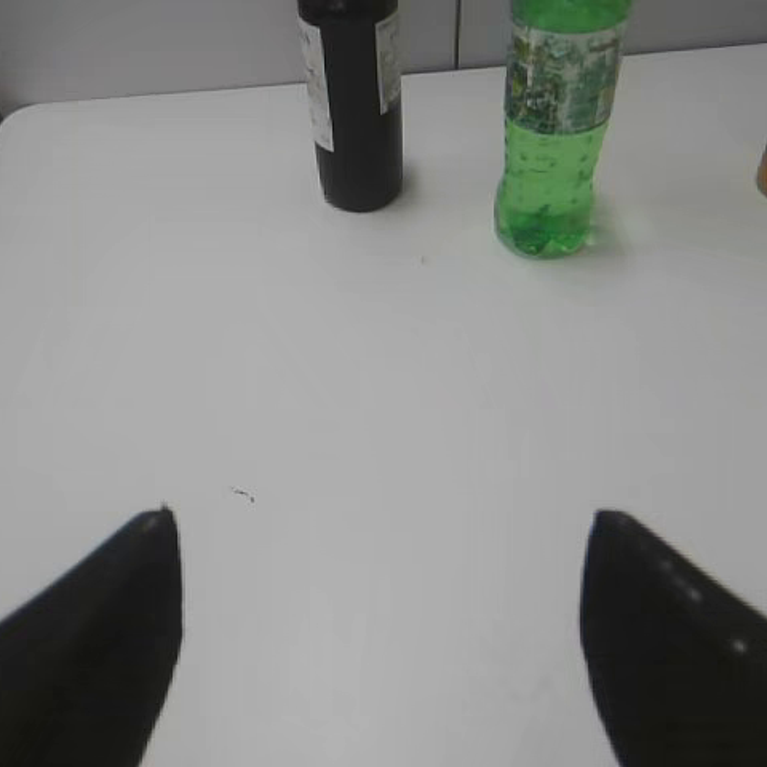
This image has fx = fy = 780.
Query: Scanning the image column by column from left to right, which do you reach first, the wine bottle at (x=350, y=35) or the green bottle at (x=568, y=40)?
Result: The wine bottle.
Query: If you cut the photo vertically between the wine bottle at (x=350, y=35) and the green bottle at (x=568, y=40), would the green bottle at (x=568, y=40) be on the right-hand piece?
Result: Yes.
